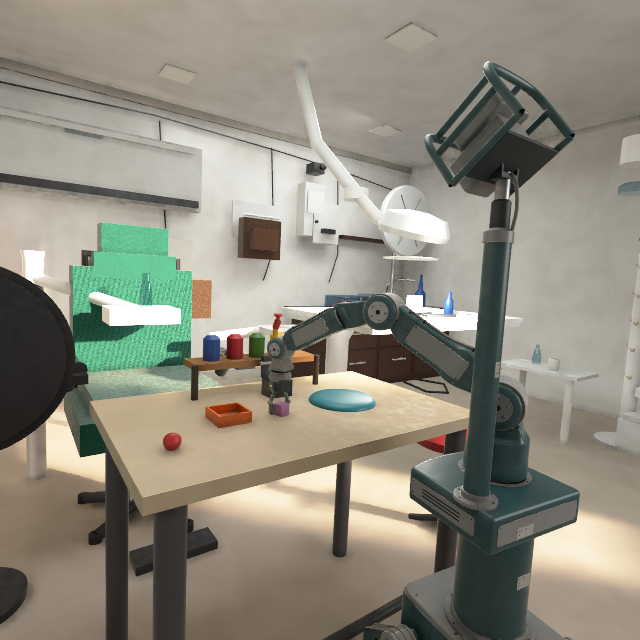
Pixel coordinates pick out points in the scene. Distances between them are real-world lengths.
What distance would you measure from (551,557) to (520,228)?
4001 millimetres

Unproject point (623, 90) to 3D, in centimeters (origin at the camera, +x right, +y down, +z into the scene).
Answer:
(257.6, -194.8, 363.8)

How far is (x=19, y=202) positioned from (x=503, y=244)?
4326 mm

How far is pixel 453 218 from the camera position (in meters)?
5.895

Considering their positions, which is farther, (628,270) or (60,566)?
(628,270)

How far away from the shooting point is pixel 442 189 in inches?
237.64

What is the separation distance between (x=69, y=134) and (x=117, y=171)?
0.466 m

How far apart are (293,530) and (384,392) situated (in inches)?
39.71

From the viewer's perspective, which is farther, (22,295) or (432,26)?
(432,26)

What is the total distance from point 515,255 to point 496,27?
2871mm

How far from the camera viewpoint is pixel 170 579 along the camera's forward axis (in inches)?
35.12

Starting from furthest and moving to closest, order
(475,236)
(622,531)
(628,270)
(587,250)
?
(475,236), (587,250), (628,270), (622,531)

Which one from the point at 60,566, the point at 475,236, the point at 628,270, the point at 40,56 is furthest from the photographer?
the point at 475,236

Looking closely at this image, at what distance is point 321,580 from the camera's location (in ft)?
5.991

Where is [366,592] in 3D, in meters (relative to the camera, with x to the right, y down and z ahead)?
(0.192, 1.125, 1.769)

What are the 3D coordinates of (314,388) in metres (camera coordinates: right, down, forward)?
(-0.022, 0.268, 1.678)

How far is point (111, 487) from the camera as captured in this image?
136.4cm

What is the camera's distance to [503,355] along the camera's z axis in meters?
5.330

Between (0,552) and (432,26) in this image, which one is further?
(432,26)

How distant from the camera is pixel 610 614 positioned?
171.5cm

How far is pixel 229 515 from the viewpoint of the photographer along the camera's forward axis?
227.8 cm

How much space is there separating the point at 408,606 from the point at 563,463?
2.582 meters

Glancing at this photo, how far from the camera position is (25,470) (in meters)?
2.658
